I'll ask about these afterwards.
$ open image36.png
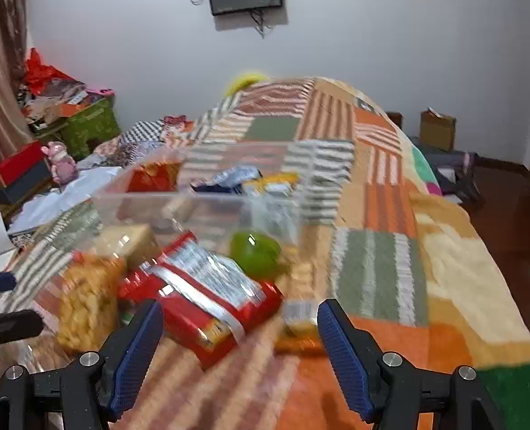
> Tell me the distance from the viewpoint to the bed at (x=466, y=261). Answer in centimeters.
About 26.3 centimeters from the camera.
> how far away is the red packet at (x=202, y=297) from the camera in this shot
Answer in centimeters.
Its depth is about 19.9 centimeters.
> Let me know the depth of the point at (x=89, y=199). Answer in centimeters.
It's 45.6 centimeters away.
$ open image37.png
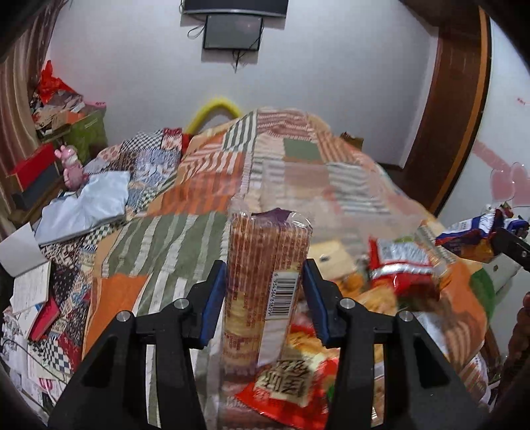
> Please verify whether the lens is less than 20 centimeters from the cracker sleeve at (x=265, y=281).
Yes
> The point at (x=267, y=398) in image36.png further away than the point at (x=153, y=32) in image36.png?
No
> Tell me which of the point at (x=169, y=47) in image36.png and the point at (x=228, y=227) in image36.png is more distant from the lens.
My answer is the point at (x=169, y=47) in image36.png.
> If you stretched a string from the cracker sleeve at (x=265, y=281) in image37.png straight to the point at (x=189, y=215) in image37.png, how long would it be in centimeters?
About 24.6 centimeters apart.
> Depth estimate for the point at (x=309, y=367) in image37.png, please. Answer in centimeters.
It's about 12.5 centimeters away.
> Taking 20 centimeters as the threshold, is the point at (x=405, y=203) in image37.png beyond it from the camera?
Yes
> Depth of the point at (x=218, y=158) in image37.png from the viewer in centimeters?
Somewhere near 49.3 centimeters.
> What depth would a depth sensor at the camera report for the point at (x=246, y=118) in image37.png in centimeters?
I'd say 68.1 centimeters.
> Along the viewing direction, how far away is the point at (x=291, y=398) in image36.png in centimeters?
Close to 15.4 centimeters.
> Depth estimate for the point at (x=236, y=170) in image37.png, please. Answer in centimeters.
The depth is 45.4 centimeters.
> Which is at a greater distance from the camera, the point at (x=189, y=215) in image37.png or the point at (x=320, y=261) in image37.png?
The point at (x=189, y=215) in image37.png.
